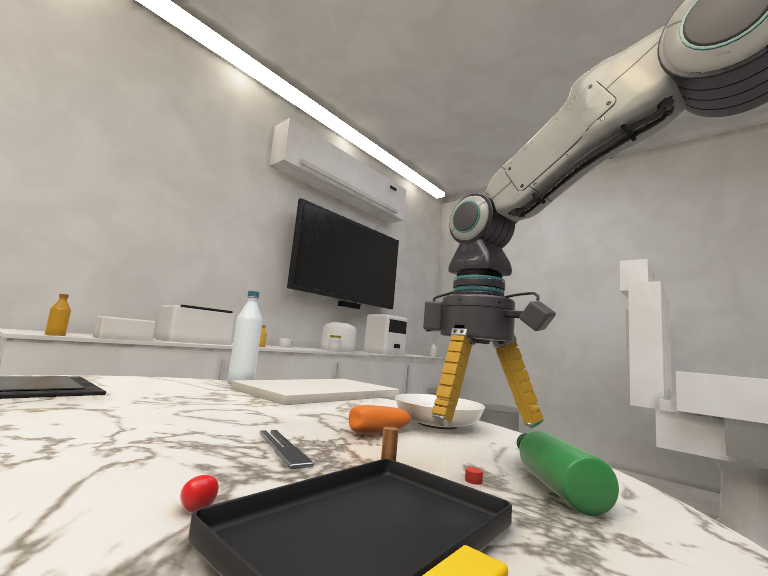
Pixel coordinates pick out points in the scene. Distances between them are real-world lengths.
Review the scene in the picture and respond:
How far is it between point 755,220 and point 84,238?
195.98 inches

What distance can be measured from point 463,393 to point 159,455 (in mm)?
4404

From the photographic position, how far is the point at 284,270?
317.8 cm

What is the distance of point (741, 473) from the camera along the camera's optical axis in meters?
1.94

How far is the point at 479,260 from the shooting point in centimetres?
43.3

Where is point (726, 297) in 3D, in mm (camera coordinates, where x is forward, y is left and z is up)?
(3099, -2910, -81)

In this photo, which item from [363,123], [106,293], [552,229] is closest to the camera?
[106,293]

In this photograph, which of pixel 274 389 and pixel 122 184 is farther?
pixel 122 184

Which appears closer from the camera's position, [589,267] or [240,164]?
[240,164]

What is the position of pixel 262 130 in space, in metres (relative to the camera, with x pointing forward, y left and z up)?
(3.062, 1.020, 1.322)

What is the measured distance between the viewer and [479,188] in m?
4.85

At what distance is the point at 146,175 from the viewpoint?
7.875 ft

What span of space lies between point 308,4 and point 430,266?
10.430 feet

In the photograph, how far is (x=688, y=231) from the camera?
3342 mm

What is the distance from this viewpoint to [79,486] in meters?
0.33

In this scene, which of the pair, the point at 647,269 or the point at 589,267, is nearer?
the point at 647,269

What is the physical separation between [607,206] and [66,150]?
4.50m

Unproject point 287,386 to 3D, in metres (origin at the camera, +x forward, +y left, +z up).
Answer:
(0.926, 0.245, -0.250)

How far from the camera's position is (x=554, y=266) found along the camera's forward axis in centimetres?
405.7

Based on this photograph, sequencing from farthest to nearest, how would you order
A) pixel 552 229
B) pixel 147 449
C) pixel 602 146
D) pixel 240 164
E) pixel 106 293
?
pixel 552 229
pixel 240 164
pixel 106 293
pixel 147 449
pixel 602 146

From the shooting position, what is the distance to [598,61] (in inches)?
104.11

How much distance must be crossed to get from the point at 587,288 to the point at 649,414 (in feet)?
4.19

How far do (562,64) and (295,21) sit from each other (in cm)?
195.4
